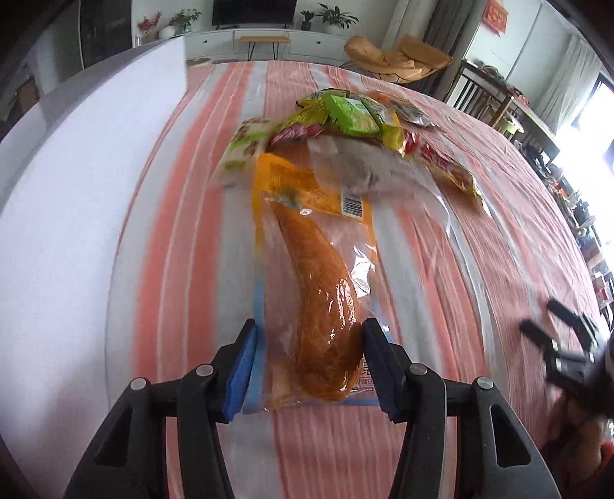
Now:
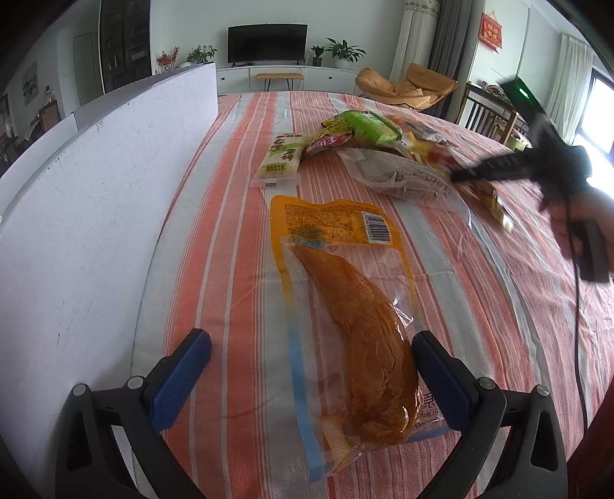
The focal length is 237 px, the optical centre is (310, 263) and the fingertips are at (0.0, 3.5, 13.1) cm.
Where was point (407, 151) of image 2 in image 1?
[387, 142]
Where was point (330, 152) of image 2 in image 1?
[300, 141]
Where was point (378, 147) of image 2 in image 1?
[355, 136]
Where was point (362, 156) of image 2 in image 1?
[335, 148]
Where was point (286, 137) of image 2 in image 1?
[252, 124]
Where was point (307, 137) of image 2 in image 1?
[275, 124]
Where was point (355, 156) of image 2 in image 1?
[327, 148]
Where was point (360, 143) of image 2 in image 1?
[335, 130]
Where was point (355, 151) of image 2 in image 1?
[329, 140]
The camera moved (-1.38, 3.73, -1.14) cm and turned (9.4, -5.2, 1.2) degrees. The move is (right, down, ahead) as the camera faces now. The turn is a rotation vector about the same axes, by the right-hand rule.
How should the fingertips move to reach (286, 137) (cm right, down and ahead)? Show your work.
In image 1: (252, 124)
Lens distortion: too large to triangulate
Depth by eye ≈ 23.6 cm
Right of the camera ≈ -2.6 cm
Down from the camera ≈ -13.9 cm
Offset = (right, down, depth) - fingertips = (-2.6, -13.9, 23.6) - (0.0, 3.5, 13.1) = (-2.6, -17.4, 10.5) cm
Between the fingers? no
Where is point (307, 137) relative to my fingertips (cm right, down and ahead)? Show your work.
In image 1: (275, 124)
Lens distortion: too large to triangulate
Depth by eye ≈ 24.0 cm
Right of the camera ≈ -0.4 cm
Down from the camera ≈ -14.1 cm
Offset = (right, down, depth) - fingertips = (-0.4, -14.1, 24.0) - (0.0, 3.5, 13.1) = (-0.4, -17.6, 10.9) cm
Between the fingers? no
